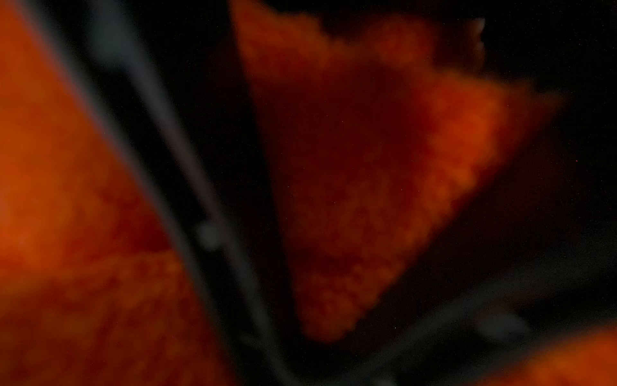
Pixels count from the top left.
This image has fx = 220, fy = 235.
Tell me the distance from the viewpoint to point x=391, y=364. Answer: Approximately 0.057 meters.
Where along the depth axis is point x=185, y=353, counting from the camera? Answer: Approximately 0.058 meters.
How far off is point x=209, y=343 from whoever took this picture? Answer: Approximately 0.059 meters.
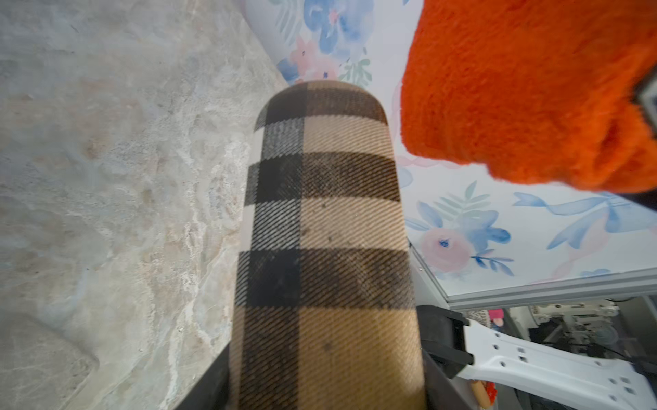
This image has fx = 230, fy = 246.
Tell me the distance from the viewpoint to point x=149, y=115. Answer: Approximately 0.286 meters.
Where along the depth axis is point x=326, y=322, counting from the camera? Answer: Approximately 0.069 meters.
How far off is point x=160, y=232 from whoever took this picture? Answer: Approximately 0.251 meters.
